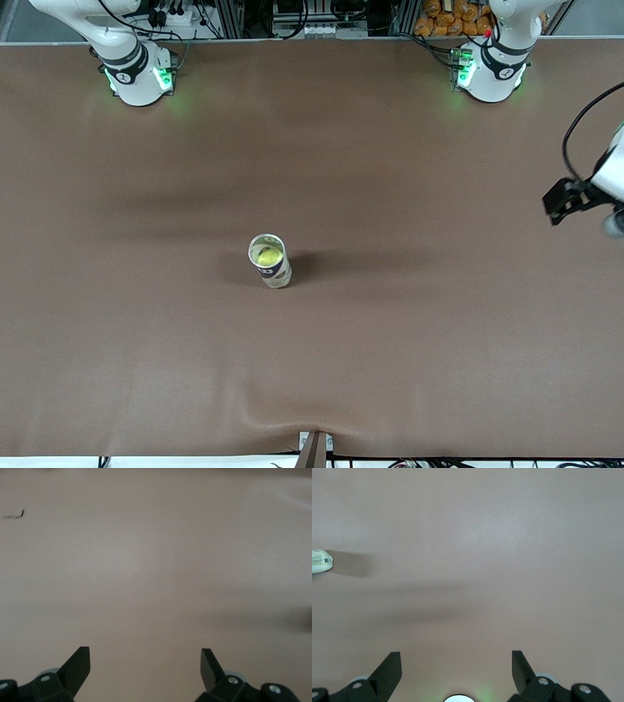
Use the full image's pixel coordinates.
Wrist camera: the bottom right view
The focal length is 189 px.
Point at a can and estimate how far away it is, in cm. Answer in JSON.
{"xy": [320, 562], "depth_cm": 58.1}
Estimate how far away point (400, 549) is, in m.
0.628
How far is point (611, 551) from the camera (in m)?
0.622
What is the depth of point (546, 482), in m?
0.587
